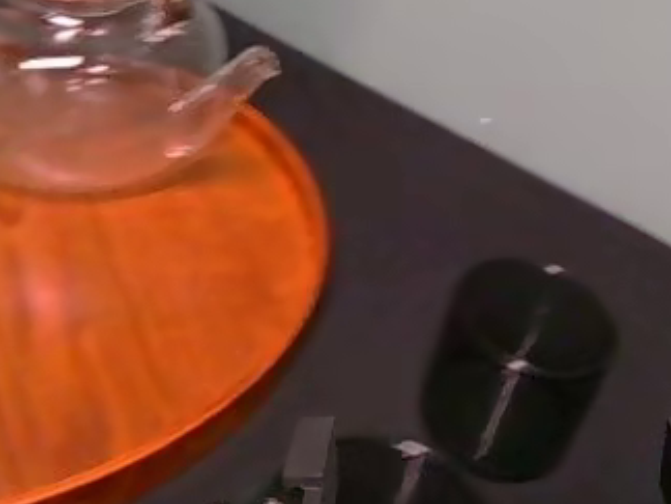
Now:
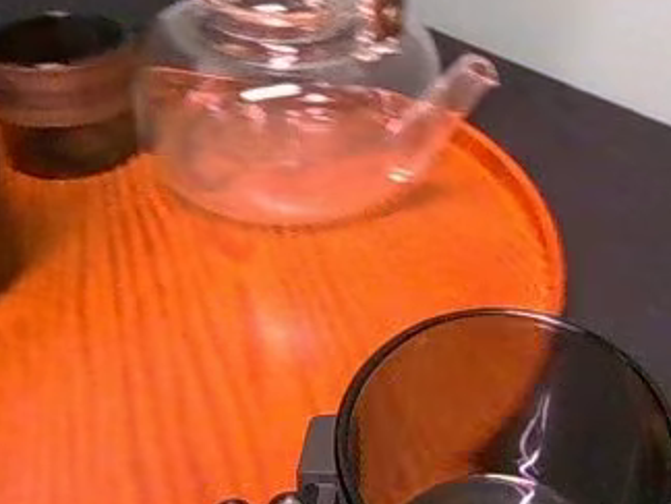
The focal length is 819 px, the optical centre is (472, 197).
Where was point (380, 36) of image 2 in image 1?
[168, 20]
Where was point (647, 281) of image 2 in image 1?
[402, 260]
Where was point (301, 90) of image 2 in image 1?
[84, 61]
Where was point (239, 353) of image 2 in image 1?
[7, 315]
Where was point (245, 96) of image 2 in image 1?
[23, 64]
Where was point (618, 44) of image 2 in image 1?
[396, 43]
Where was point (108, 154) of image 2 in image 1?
out of view
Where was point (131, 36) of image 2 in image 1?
out of view
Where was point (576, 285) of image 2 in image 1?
[339, 261]
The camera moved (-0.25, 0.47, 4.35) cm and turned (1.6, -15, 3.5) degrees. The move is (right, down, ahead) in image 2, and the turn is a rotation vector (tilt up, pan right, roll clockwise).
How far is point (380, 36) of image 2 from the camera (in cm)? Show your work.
Same point in image 1: (168, 20)
Lens distortion: small
Corrected for the turn = (168, 20) rotated by (-1.6, 15, -3.5) degrees = (387, 65)
Parallax in y = 65 − 36 = 29 px
Pixels from centre = 65 − 197 = -132 px
Depth = (focal length × move down − pixels from centre × move ahead) ÷ parallax = (819 × 0.47 − (-132) × 4.35) ÷ 29 = (384.93 − (-574.2)) ÷ 29 = 959.13 ÷ 29 = 33.1 cm
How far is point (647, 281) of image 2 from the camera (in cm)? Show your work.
Same point in image 1: (402, 260)
Lens distortion: small
Corrected for the turn = (402, 260) rotated by (-1.6, 15, -3.5) degrees = (623, 282)
Parallax in x = 623 − 647 = -24 px
Pixels from centre = 623 − 472 = 151 px
Depth = (focal length × move right − pixels from centre × move ahead) ÷ parallax = (819 × (-0.25) − 151 × 4.35) ÷ (-24) = (-204.75 − 656.85) ÷ (-24) = -861.6 ÷ (-24) = 35.9 cm
